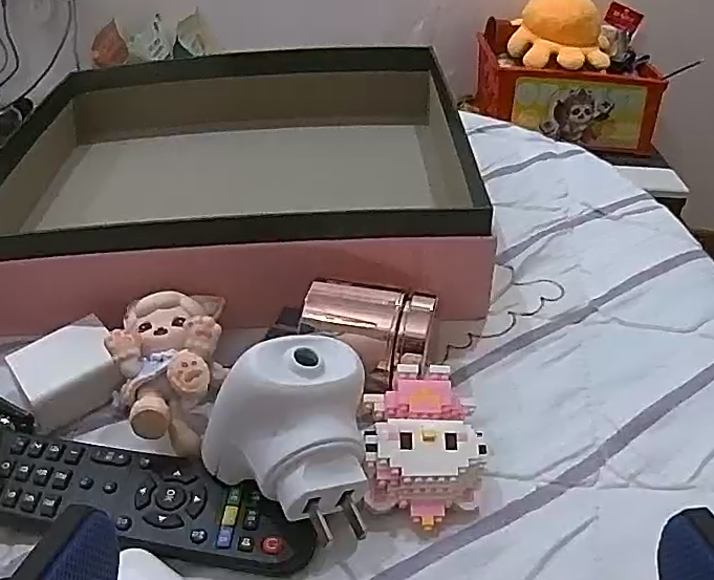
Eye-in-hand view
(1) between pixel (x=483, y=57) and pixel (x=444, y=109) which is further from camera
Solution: Pixel (x=483, y=57)
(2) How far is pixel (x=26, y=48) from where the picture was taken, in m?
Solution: About 1.200 metres
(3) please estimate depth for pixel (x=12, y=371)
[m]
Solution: About 0.257 metres
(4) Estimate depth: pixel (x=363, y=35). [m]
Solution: About 1.224 metres
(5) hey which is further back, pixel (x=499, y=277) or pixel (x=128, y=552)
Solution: Pixel (x=499, y=277)
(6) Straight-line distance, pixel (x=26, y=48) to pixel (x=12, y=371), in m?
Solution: About 1.231 metres
